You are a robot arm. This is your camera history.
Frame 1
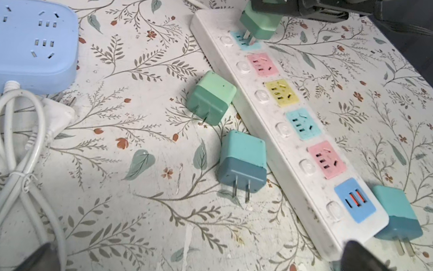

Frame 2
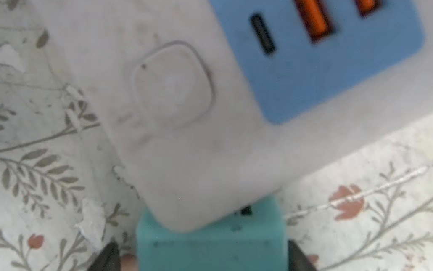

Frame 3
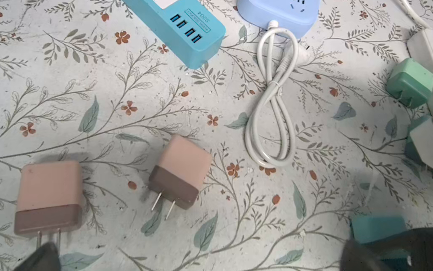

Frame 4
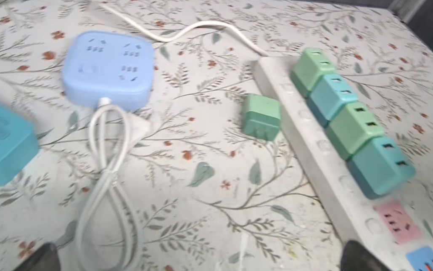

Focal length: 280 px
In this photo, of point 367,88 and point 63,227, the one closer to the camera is point 63,227.
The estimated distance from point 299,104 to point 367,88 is 185 millimetres.
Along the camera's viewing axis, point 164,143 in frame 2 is 62 millimetres out.
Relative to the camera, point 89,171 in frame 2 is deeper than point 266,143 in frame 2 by 34 millimetres.
